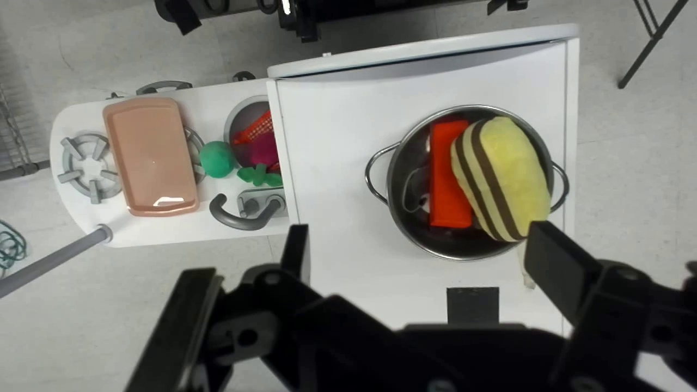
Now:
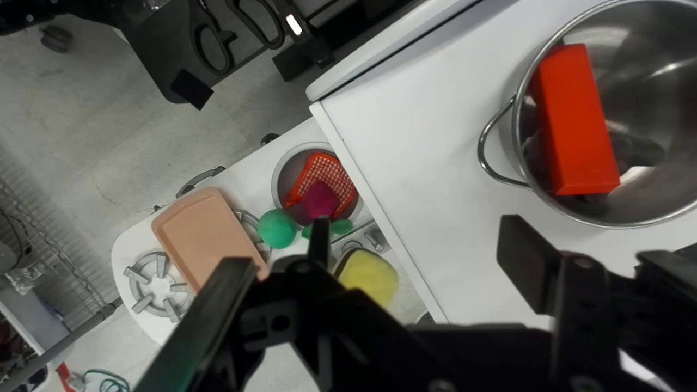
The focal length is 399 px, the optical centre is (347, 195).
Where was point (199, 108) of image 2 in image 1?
[183, 33]
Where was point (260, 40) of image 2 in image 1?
[257, 2]
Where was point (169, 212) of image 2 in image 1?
[124, 105]
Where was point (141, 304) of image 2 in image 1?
[68, 176]
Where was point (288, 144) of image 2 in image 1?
[255, 90]
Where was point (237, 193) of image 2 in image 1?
[193, 113]
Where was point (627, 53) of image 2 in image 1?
hidden
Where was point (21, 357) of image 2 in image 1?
out of view
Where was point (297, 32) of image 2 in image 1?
[286, 13]
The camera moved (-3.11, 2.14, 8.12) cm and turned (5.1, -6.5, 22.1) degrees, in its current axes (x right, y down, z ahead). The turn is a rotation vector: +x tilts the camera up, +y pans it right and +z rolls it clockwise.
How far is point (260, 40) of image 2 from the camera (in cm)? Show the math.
Match in image 1: (257, 2)
Lens distortion: small
Corrected for the turn = (257, 2) rotated by (-5.1, 6.5, -22.1) degrees = (250, 84)
Shift in y = 84 - 40 = 44 px
Pixels from centre = 84 - 195 = -111 px
Depth = (focal length * move down - pixels from centre * move ahead) / shift = (399 * 2.14 - (-111) * 8.12) / 44 = (853.86 - (-901.32)) / 44 = 1755.18 / 44 = 39.9 cm
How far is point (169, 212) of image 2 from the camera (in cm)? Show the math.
Match in image 1: (124, 105)
Lens distortion: small
Corrected for the turn = (124, 105) rotated by (-5.1, 6.5, -22.1) degrees = (171, 221)
Shift in y = 221 - 212 = 9 px, too small to triangulate
Depth by eye ≈ 73.0 cm
